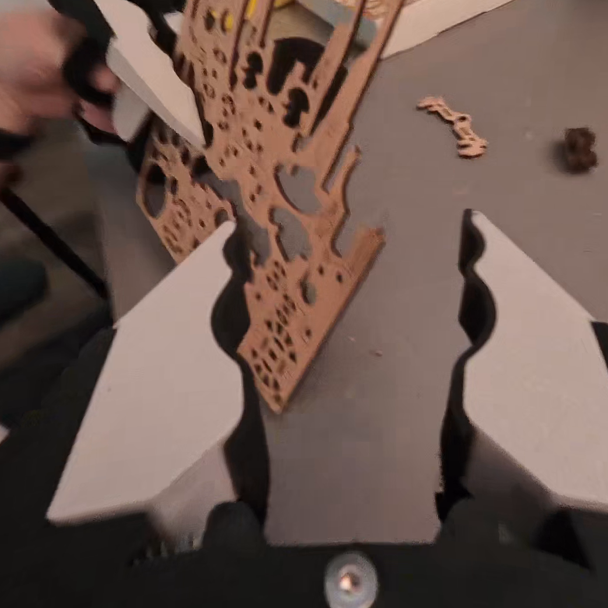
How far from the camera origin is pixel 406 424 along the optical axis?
0.20 metres

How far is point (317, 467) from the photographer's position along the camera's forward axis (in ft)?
0.68

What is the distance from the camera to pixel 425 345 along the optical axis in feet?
0.72

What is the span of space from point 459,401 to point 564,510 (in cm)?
2.0

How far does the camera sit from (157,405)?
3.16 inches

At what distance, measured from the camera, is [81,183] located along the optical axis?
179.8 centimetres

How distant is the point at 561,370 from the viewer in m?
0.08

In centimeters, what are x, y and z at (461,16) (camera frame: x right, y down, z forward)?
(14.0, -25.2, 37.3)

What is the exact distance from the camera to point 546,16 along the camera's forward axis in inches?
13.87

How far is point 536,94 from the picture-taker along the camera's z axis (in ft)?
0.98

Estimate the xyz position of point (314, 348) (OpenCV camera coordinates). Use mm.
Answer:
(6, 17, 197)

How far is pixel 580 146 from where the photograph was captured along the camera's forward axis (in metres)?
0.24

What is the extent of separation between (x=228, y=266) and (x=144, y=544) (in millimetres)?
59

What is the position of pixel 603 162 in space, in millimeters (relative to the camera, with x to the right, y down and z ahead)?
(177, -84, 249)

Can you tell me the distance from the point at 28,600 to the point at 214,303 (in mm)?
53
